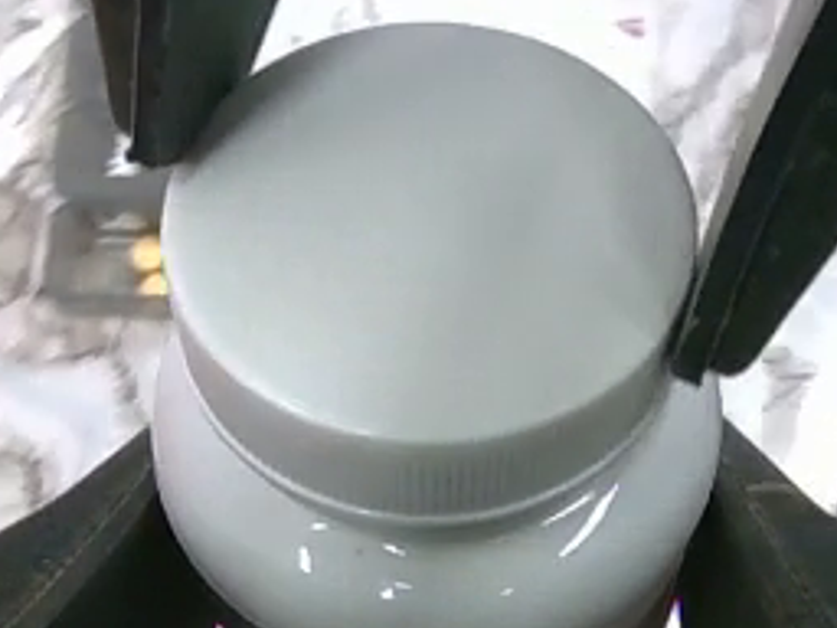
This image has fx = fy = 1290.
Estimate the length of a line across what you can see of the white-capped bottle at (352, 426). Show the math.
Physical span ≈ 4.8 cm
Edge pixels: (155, 426), (717, 426)
Span in the image = 717 - 155 = 562 px
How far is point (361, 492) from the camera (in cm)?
8.8
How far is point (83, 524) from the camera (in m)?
0.11
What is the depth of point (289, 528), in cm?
9.7
